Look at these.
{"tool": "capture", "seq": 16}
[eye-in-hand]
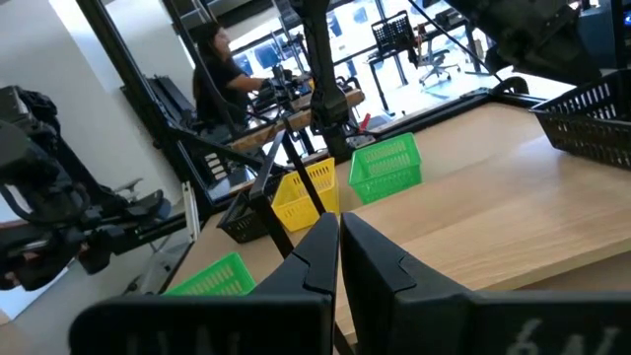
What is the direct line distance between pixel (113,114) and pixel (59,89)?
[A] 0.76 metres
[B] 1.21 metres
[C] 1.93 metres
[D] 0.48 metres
[D] 0.48 metres
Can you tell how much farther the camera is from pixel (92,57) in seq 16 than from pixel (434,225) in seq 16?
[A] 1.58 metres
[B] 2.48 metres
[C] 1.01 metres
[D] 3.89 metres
[B] 2.48 metres
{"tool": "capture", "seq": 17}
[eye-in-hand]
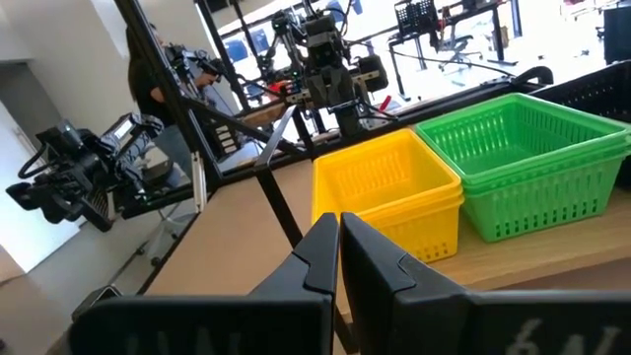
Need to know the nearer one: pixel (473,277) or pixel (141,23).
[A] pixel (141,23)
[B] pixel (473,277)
[B] pixel (473,277)
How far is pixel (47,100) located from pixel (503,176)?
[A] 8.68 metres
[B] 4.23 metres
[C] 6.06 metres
[B] 4.23 metres
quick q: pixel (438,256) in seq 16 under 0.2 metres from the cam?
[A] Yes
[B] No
[B] No
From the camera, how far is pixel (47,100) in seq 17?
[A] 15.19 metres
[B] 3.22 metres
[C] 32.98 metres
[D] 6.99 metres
[B] 3.22 metres
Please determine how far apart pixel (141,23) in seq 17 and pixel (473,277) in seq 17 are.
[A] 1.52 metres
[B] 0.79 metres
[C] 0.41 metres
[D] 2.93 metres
[B] 0.79 metres
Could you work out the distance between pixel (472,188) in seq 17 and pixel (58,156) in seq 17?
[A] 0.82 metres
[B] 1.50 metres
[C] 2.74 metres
[A] 0.82 metres
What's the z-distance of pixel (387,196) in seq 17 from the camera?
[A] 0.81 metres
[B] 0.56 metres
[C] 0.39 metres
[C] 0.39 metres
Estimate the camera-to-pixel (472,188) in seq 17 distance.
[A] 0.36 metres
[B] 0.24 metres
[B] 0.24 metres
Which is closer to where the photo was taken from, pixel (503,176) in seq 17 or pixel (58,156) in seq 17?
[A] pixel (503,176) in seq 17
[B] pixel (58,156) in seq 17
[A] pixel (503,176) in seq 17
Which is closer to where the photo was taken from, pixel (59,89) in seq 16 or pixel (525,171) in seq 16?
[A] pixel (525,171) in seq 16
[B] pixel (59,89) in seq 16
[A] pixel (525,171) in seq 16
